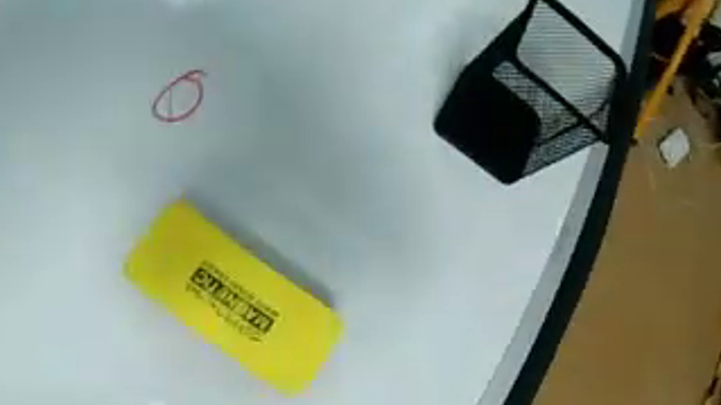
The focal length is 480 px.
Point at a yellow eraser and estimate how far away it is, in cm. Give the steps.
Pixel: (252, 313)
Edge pixels: (145, 233), (321, 363)
Size in the image = sqrt((321 - 145)^2 + (363 - 233)^2) = 219 px
Real size ≈ 10.8 cm
Depth = focal length * real size / size in the image = 480 * 10.8 / 219 = 23.7 cm
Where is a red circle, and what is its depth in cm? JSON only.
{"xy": [166, 109], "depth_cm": 26.1}
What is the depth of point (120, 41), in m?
0.260
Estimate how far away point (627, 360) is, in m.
1.324
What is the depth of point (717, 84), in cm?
180.8
